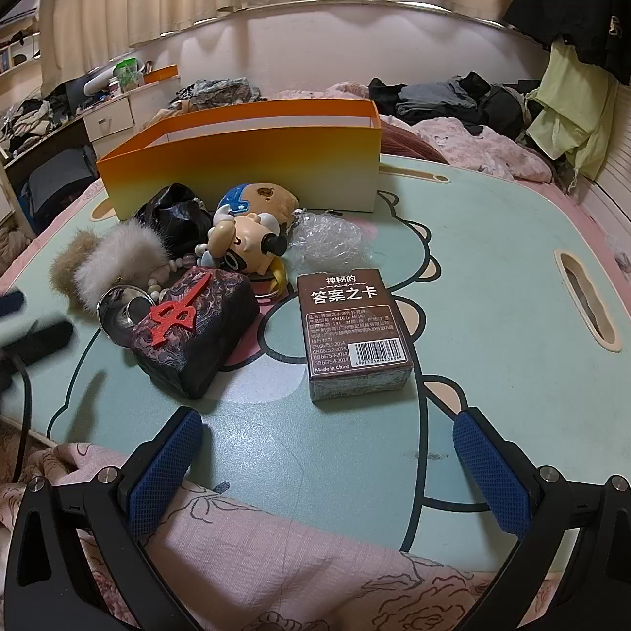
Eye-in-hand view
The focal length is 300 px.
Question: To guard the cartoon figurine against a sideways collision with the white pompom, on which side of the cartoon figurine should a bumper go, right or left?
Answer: left

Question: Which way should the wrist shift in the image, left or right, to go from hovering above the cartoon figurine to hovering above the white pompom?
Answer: left

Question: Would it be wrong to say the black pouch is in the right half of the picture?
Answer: yes

